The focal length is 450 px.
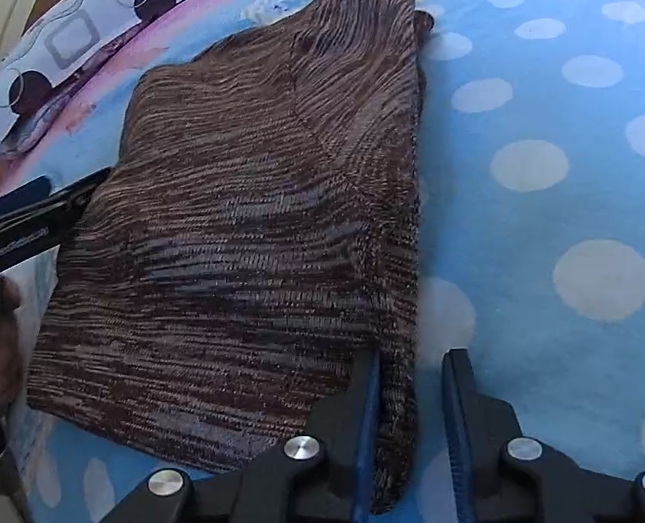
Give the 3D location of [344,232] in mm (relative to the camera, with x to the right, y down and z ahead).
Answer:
(6, -8, 130)

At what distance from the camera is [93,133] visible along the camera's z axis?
16.05 inches

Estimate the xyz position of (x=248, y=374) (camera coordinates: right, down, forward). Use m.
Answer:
(-0.024, 0.034, 0.133)

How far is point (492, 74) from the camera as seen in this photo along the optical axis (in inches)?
7.47

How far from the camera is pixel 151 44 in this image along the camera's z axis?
558 millimetres

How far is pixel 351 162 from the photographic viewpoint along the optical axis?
137mm

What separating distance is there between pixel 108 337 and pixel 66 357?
3.2 centimetres

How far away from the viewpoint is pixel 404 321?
12.1cm

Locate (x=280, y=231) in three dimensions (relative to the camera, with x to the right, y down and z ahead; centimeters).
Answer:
(-1.3, -0.9, 14.1)

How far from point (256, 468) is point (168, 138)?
172 mm

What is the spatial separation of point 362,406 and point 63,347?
0.16 meters

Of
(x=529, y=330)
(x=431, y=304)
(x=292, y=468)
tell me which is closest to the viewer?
(x=292, y=468)

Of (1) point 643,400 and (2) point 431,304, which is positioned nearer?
(1) point 643,400

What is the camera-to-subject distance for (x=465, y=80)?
19.4cm

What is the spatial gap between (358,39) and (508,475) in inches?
7.75

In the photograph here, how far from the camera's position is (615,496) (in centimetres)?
5.8

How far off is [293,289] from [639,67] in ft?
0.59

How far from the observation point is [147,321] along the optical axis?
16.5cm

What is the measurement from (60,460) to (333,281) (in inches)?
6.43

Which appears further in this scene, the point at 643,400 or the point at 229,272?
the point at 229,272

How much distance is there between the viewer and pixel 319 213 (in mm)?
136

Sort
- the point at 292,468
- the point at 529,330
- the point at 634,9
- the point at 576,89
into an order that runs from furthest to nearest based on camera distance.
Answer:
1. the point at 634,9
2. the point at 576,89
3. the point at 529,330
4. the point at 292,468

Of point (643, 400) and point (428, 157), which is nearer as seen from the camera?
point (643, 400)
